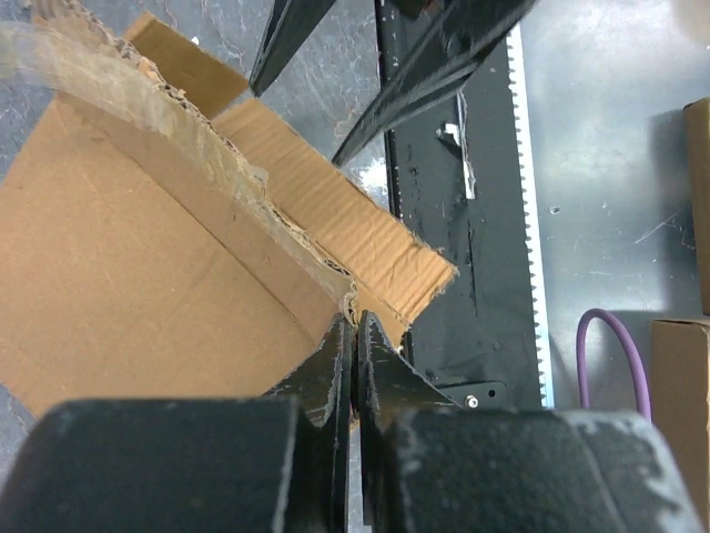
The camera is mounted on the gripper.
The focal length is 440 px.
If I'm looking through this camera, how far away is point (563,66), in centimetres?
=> 40.0 centimetres.
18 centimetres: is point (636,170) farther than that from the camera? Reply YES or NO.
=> YES.
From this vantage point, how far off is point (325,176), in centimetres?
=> 30.6 centimetres.
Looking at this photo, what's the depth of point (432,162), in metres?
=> 0.375 metres.
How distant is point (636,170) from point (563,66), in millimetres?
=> 120 millimetres.
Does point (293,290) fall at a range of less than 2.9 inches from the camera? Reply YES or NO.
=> NO.
